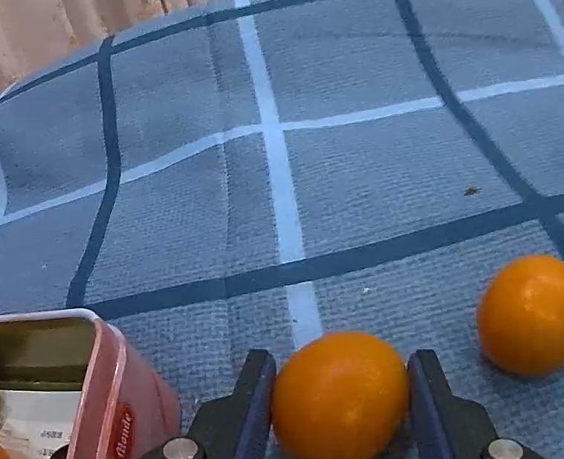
- straight-line distance the blue checked cloth near x=183, y=210 to the pink tin near x=125, y=396 (centimeters): 12.6
- estimated 3D distance, the spot at x=328, y=36 to the spot at x=178, y=276 (centimeters): 18.2
- camera-to-blue checked cloth near x=183, y=210 distance (centimeters): 22.8
- the spot at x=247, y=457 distance from lens (centimeters): 8.2
- point-to-point distance the spot at x=247, y=457–the spot at x=465, y=21 (centimeters): 29.2
- distance camera to the pink tin near x=125, y=396 (centimeters): 11.4
- the spot at x=526, y=337 or the spot at x=198, y=108 nearer camera: spot at x=526, y=337
- the spot at x=328, y=36 camera distance (centimeters): 27.7
